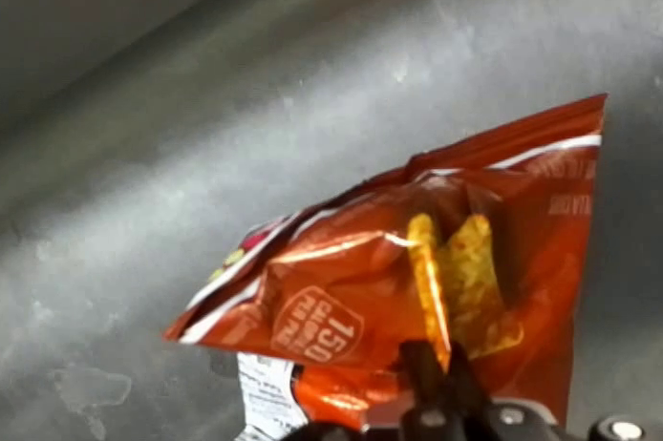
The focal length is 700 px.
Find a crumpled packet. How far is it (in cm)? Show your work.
Pixel: (346, 262)
Opposite edges: (222, 272), (584, 257)
Span in the image = √((584 − 222)² + (272 − 257)²) = 362 px
True span ≈ 8.4 cm
Depth = focal length × true span ÷ span in the image = 700 × 8.4 ÷ 362 = 16.2 cm
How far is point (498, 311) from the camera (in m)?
0.159
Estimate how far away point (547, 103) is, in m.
0.235
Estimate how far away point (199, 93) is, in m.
0.251
